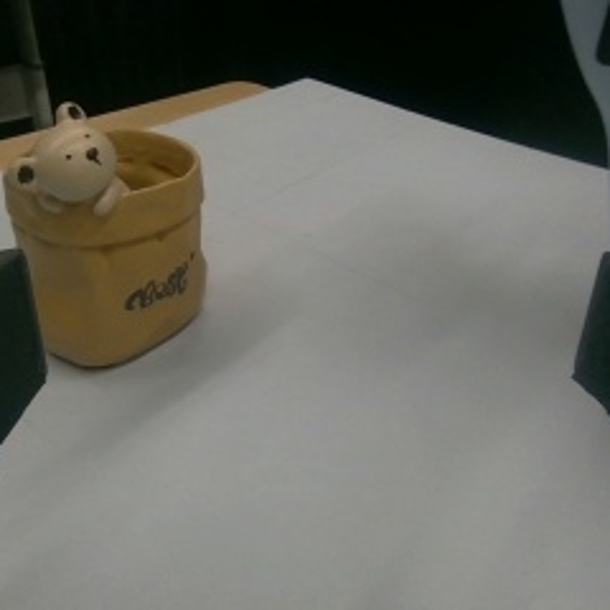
- The pouch at 105,255 — depth?
[A] 206 mm
[B] 104 mm
- [A]
- Any idea how wide the pouch at 105,255 is?
[A] 39 mm
[B] 11 mm
[C] 21 mm
[D] 72 mm
- [D]
